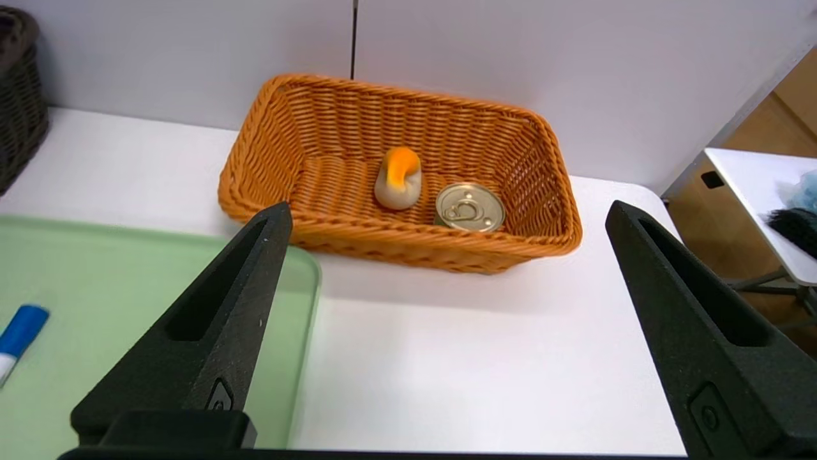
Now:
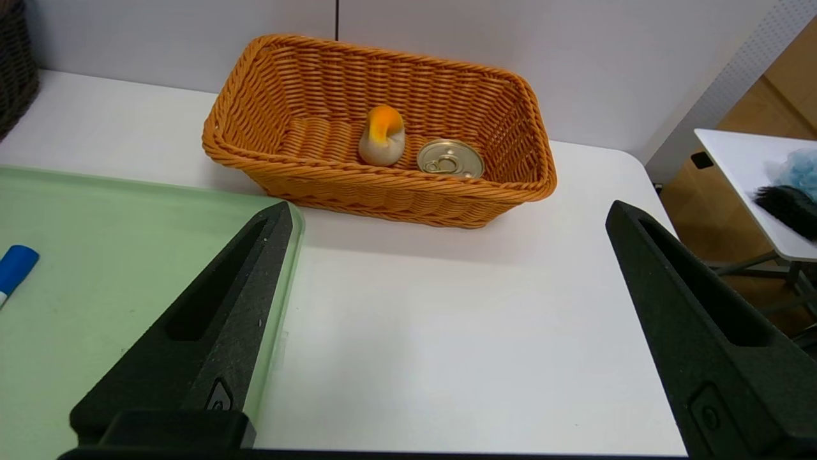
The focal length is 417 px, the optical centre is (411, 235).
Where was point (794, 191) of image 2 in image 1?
[808, 215]
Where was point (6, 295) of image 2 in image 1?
[16, 358]
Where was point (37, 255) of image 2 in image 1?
[47, 315]
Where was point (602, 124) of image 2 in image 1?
[621, 160]
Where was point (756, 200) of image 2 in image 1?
[769, 223]
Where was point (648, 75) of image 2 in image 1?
[669, 112]
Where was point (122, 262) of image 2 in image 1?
[134, 319]
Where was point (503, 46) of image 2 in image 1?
[523, 85]
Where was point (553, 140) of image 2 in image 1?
[569, 175]
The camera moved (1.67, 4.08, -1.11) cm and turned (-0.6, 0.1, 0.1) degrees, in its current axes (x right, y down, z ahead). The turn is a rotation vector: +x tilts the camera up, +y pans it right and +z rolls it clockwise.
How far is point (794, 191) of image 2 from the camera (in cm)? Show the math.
In image 1: (808, 215)
Lens distortion: small
Corrected for the turn = (808, 215) rotated by (0.6, -0.1, -0.1) degrees = (807, 210)
Parallax in y = 210 - 191 = 19 px
Pixels from centre = 210 - 235 = -25 px
Depth = (focal length * move down - pixels from centre * move ahead) / parallax = (417 * 4.08 - (-25) * (-1.11)) / 19 = (1701.36 - 27.75) / 19 = 1673.61 / 19 = 88.1 cm
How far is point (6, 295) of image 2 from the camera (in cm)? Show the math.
In image 1: (16, 358)
Lens distortion: small
Corrected for the turn = (16, 358) rotated by (0.6, -0.1, -0.1) degrees = (16, 354)
Parallax in y = 354 - 295 = 59 px
Pixels from centre = 354 - 235 = 119 px
Depth = (focal length * move down - pixels from centre * move ahead) / parallax = (417 * 4.08 - 119 * (-1.11)) / 59 = (1701.36 - (-132.09)) / 59 = 1833.45 / 59 = 31.1 cm
